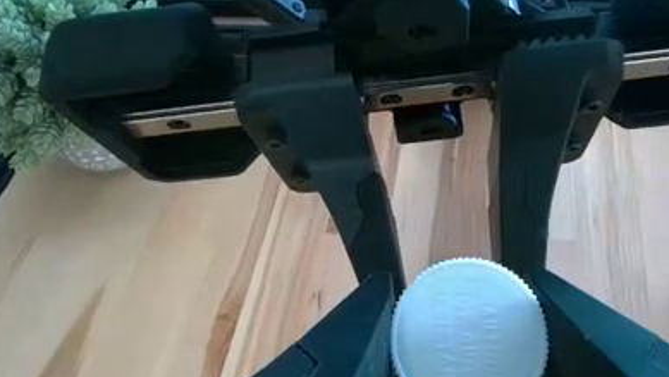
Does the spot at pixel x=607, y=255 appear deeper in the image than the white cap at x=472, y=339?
yep
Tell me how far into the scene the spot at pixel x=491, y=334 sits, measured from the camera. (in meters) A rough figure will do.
0.09 meters
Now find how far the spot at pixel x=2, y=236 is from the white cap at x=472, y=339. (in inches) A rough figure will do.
18 inches
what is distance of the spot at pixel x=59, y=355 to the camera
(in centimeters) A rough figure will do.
39 centimeters
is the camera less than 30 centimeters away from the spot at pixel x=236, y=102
yep
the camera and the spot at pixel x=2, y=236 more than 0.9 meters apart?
nope
